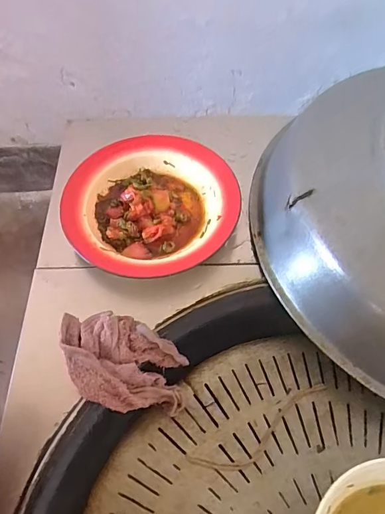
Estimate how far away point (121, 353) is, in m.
0.41
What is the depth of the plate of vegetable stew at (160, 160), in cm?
53.3
